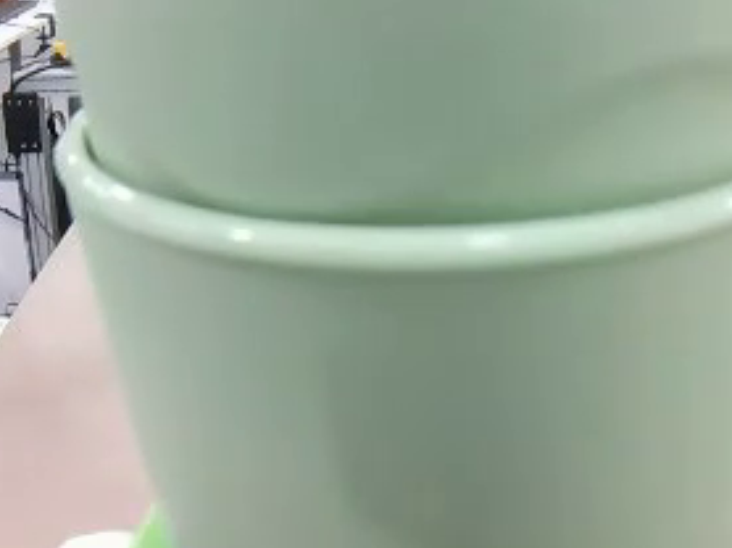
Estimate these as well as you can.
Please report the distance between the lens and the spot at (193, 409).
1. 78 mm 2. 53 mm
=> 1
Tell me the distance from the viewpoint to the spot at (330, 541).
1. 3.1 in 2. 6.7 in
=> 1
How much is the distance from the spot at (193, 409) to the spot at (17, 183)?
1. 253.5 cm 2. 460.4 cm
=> 1
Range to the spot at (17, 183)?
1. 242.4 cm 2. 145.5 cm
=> 1
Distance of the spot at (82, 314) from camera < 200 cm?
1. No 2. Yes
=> 2
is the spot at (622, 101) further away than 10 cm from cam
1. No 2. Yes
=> 1
